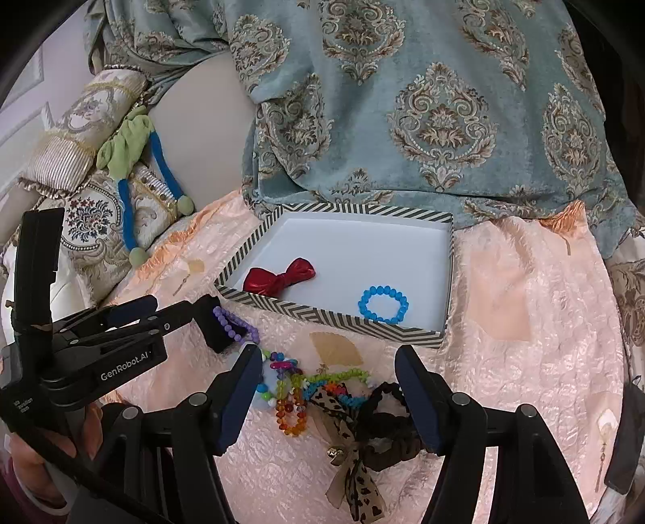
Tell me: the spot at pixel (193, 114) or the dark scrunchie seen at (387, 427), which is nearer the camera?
The dark scrunchie seen at (387, 427) is closer to the camera.
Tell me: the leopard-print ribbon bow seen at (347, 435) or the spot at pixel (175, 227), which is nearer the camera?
The leopard-print ribbon bow seen at (347, 435) is closer to the camera.
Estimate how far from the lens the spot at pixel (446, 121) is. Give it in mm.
It's 348 mm away.
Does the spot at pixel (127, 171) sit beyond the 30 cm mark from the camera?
Yes.
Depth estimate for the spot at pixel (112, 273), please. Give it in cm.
That's 54.5 cm.
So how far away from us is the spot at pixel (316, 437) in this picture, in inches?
Estimated at 8.3 in.
